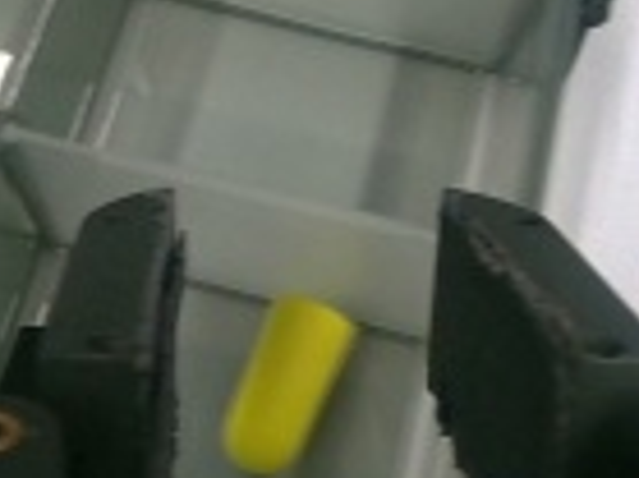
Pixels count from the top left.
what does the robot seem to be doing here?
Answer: picking up or placing a small yellow cylinder
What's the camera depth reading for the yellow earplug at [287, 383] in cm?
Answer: 13.9 cm
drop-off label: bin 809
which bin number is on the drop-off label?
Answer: bin 809
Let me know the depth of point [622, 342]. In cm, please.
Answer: 7.4 cm
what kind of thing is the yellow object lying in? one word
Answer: container
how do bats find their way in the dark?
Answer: Most bats use echolocation, making calls and listening for the echoes.
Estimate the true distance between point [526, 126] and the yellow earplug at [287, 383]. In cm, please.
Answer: 4.7 cm
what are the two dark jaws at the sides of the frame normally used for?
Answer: gripping and picking up objects
